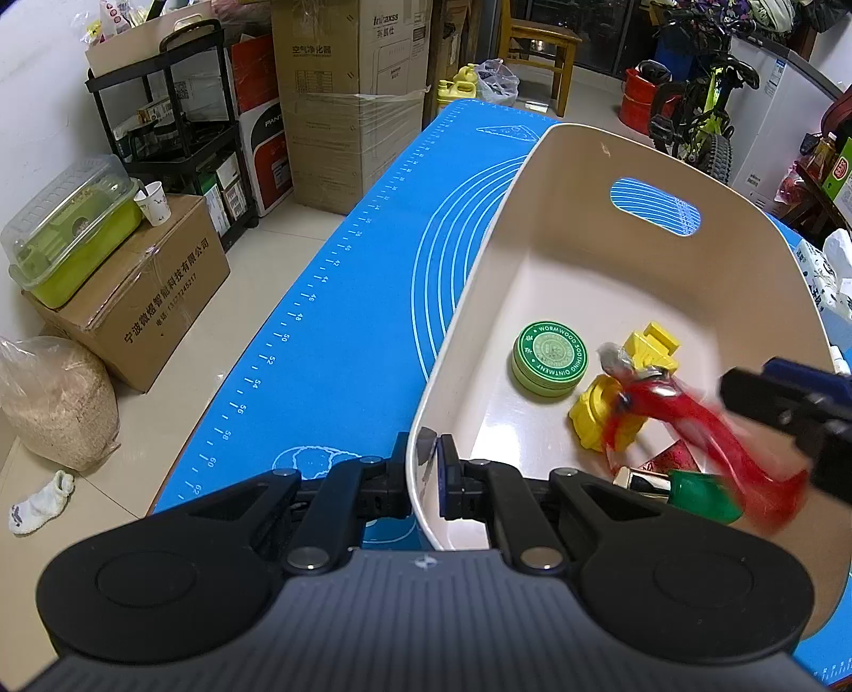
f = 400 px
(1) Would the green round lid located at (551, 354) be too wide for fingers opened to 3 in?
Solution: No.
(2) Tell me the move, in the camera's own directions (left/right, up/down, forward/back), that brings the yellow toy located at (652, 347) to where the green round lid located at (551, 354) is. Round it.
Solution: 3 in to the left, 0 in down, 0 in back.
